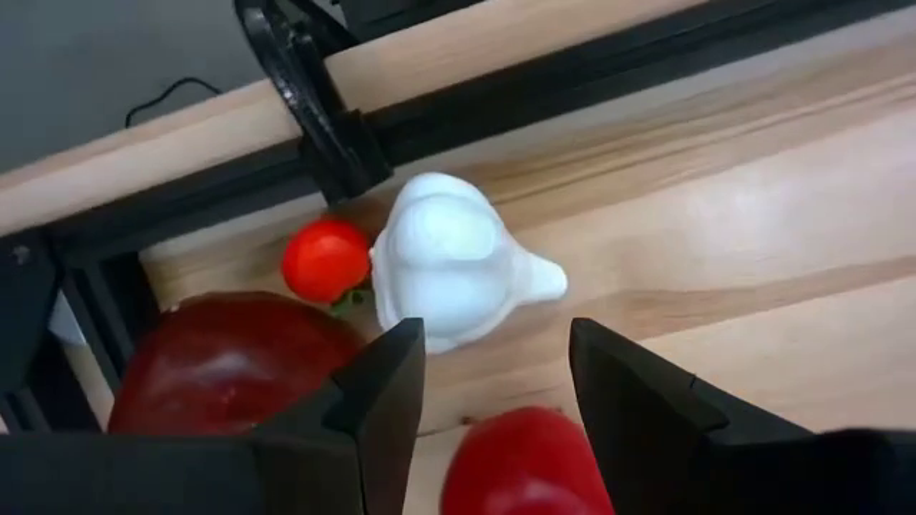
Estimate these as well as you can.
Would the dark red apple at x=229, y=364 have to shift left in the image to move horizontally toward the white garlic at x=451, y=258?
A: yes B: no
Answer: B
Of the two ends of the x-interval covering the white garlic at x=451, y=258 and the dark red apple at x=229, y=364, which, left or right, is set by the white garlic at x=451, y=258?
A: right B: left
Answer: A
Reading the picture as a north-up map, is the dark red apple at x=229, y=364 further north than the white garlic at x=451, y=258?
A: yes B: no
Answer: B
